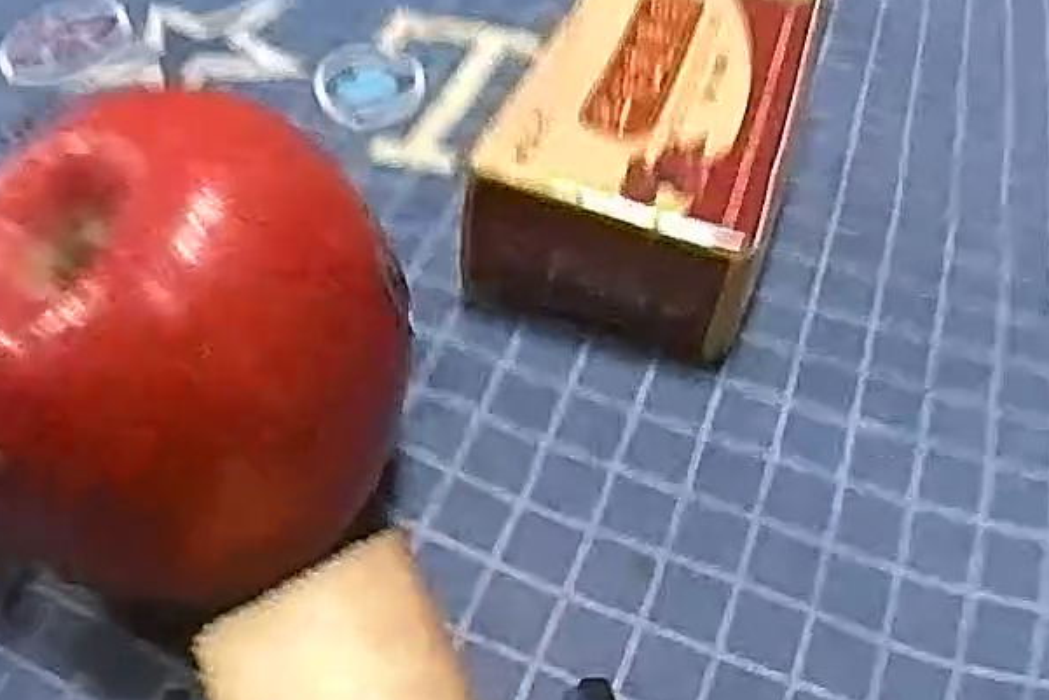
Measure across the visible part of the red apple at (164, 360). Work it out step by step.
True size ≈ 7.3 cm
Edges: (164, 89), (164, 603)
Size in the image = 603 − 89 = 514 px
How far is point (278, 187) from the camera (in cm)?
13.5
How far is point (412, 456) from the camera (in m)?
0.18
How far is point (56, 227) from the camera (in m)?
0.14
